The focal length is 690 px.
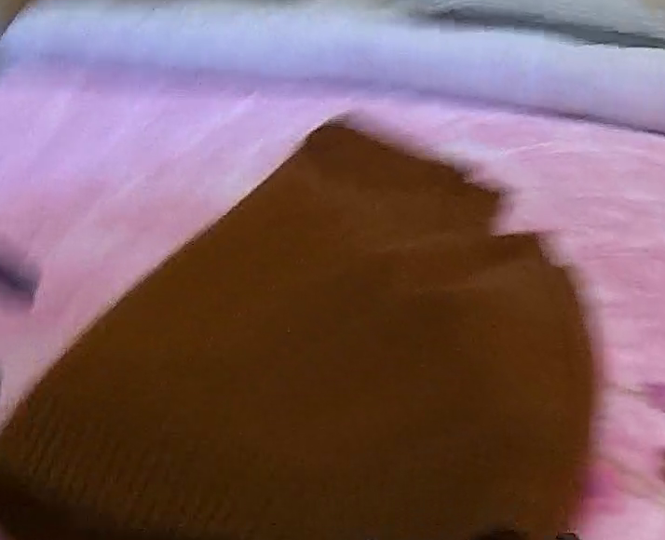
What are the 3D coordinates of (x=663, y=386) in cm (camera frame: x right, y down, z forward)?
(17.4, 5.9, 33.4)

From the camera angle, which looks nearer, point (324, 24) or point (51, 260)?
point (51, 260)

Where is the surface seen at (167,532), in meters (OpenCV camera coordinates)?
(-0.058, 0.085, 0.217)

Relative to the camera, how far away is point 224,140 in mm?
682

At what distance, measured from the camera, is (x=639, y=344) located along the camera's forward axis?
37.4 centimetres

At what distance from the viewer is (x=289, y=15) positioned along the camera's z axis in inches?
40.90

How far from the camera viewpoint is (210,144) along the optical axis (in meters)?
0.67

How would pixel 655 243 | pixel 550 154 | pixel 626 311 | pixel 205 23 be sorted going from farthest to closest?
pixel 205 23 → pixel 550 154 → pixel 655 243 → pixel 626 311

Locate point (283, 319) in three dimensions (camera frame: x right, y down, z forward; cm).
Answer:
(-2.4, 2.4, 34.1)

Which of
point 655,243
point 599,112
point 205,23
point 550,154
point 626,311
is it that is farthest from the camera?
point 205,23

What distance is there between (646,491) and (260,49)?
947 mm

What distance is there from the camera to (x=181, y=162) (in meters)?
0.62

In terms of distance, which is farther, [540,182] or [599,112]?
[599,112]

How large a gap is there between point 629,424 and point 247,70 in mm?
805

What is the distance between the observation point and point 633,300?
42.3cm

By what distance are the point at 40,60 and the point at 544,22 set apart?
31.90 inches

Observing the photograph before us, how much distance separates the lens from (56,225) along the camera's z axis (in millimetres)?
504

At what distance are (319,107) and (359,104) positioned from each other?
4.9cm

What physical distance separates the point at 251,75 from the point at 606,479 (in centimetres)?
79.5

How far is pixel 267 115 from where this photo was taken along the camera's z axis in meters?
0.77

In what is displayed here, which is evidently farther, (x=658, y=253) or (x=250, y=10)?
(x=250, y=10)

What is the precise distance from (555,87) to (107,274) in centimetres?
68.4

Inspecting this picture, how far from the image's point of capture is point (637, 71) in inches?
33.04
